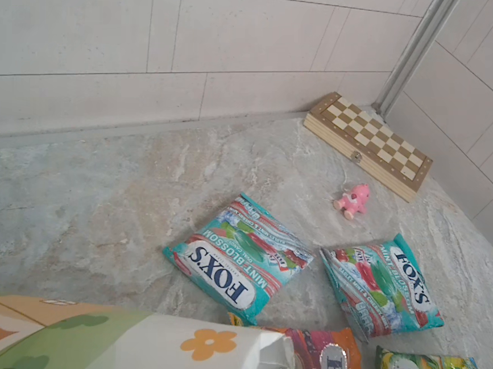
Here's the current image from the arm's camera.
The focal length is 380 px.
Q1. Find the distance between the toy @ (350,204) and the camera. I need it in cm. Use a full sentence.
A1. Measured from the camera, the toy @ (350,204) is 61.3 centimetres away.

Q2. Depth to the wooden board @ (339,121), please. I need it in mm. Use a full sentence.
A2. The distance from the camera to the wooden board @ (339,121) is 734 millimetres.

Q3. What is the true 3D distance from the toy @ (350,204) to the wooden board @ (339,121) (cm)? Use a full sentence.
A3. The direct distance between the toy @ (350,204) and the wooden board @ (339,121) works out to 18.9 centimetres.

